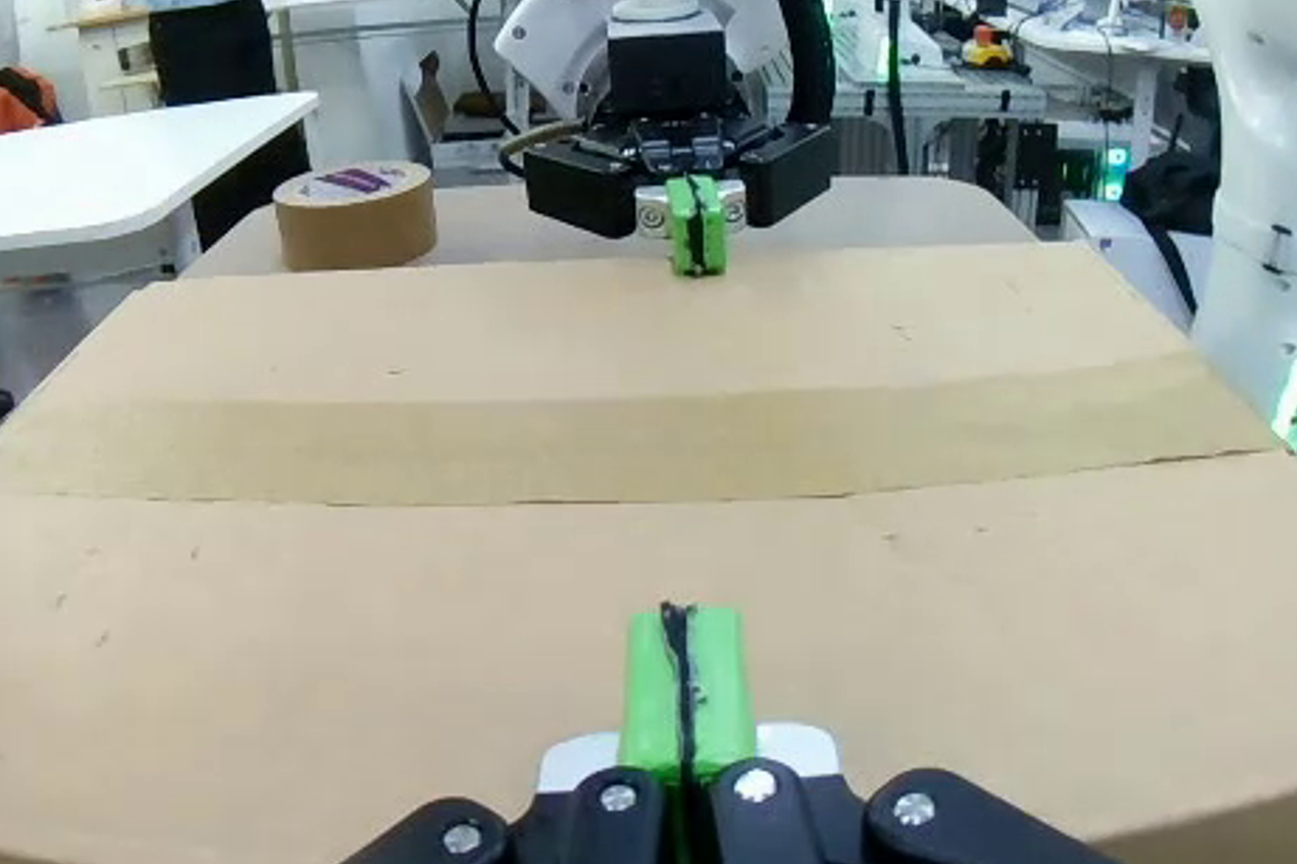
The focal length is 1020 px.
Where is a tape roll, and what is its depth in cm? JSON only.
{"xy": [347, 218], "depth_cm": 63.9}
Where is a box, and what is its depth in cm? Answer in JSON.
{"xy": [316, 541], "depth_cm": 20.9}
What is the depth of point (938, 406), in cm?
24.5
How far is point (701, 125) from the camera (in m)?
0.406
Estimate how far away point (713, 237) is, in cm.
33.5
